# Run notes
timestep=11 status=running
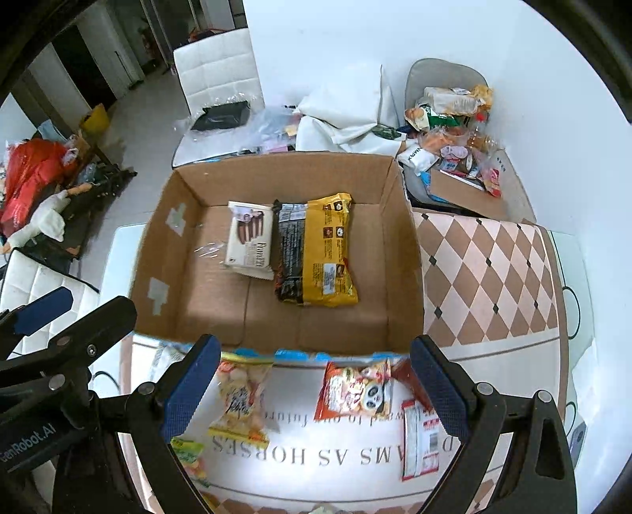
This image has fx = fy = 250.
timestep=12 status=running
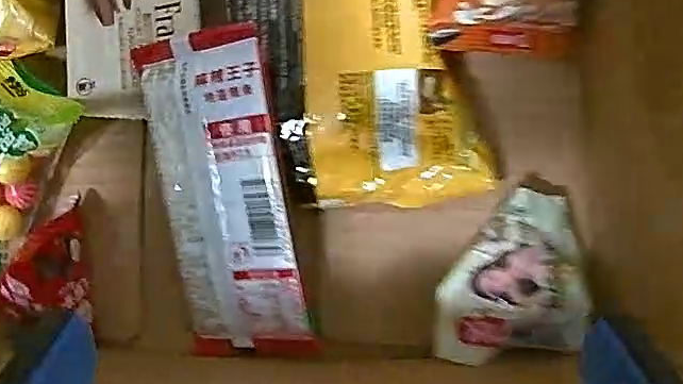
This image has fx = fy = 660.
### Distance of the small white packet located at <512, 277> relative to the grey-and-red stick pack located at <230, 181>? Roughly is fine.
109 mm

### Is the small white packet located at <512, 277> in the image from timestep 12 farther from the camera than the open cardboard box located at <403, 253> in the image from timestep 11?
No

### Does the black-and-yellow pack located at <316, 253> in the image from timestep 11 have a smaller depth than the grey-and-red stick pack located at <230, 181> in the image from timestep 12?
No

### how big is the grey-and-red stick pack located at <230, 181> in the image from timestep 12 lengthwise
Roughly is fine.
127 mm

